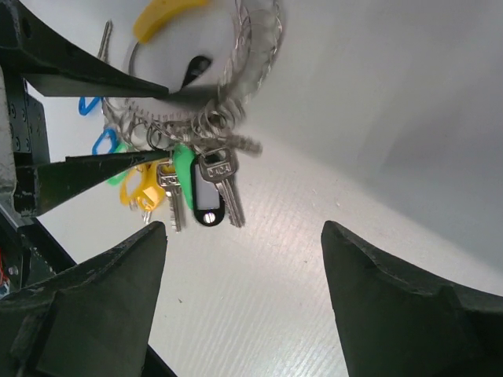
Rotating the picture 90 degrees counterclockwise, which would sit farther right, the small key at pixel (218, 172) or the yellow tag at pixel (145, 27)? The small key
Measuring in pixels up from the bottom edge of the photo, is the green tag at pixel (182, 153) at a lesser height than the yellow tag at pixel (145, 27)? Yes
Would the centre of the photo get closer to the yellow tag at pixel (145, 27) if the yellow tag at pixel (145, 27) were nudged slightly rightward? Yes
